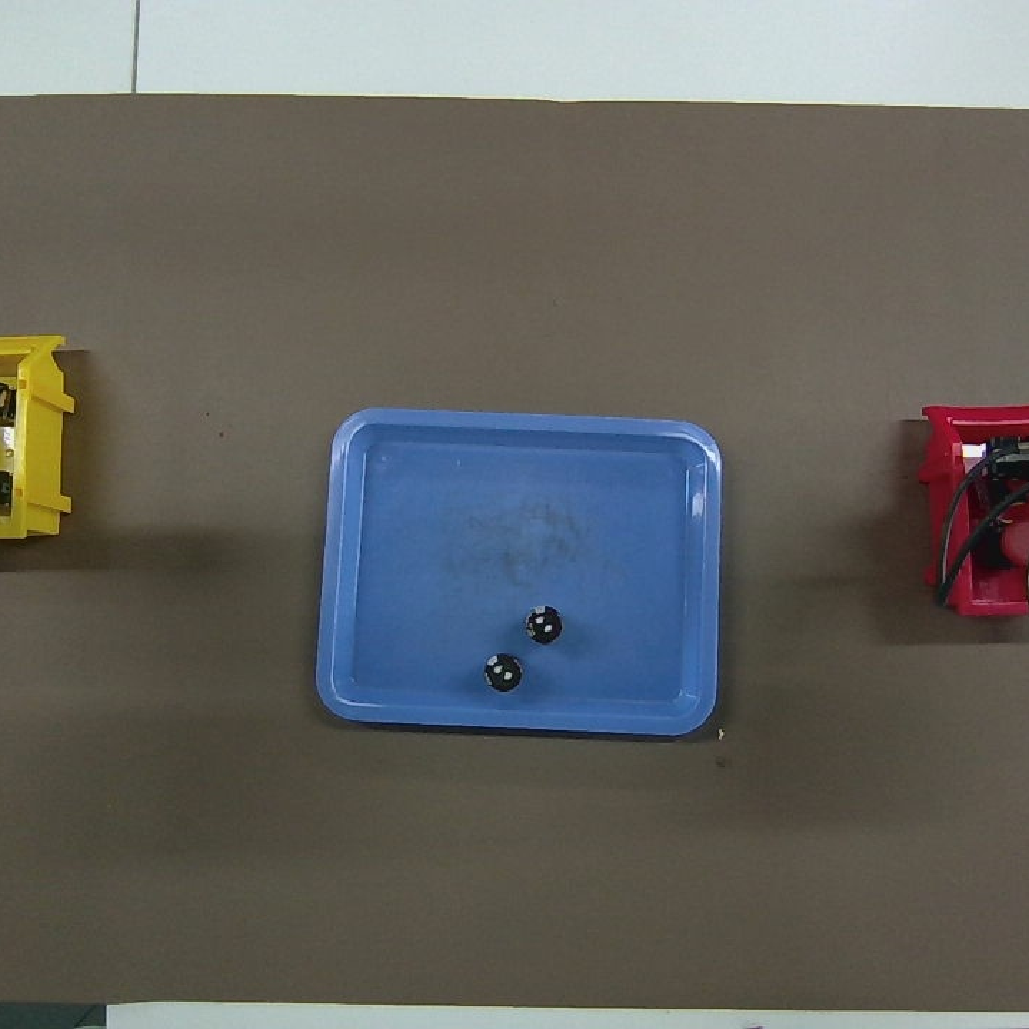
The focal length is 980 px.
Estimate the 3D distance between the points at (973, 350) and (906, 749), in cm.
35.8
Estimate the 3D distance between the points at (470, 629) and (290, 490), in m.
0.200
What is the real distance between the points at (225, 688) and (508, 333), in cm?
39.7
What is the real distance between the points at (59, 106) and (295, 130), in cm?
22.0
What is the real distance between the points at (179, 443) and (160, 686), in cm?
21.3
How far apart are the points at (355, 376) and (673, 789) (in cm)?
45.7
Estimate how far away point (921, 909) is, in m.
0.819
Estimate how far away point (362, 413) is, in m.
0.854
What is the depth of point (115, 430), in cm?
86.0
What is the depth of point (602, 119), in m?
0.892
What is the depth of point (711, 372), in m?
0.874
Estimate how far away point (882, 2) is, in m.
0.913
